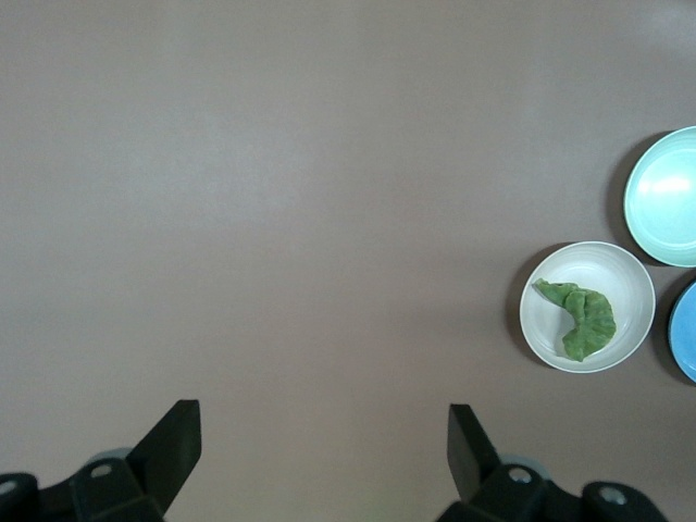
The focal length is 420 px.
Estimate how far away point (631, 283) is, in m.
0.62
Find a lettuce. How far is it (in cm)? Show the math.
Location: (584, 314)
Opposite edges: (566, 283), (598, 351)
Size in the image = √((598 - 566)² + (351 - 283)²) = 75 px
Actual size ≈ 11.7 cm
Depth = focal length × actual size / size in the image = 420 × 11.7 / 75 = 65.5 cm
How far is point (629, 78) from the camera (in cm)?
59.5
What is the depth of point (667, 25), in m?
0.59
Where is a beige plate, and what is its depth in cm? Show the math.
Location: (625, 272)
Opposite edges: (519, 307), (655, 307)
Size in the image = 655 - 519 = 136 px
Actual size ≈ 20.0 cm
Depth = focal length × actual size / size in the image = 420 × 20.0 / 136 = 61.8 cm
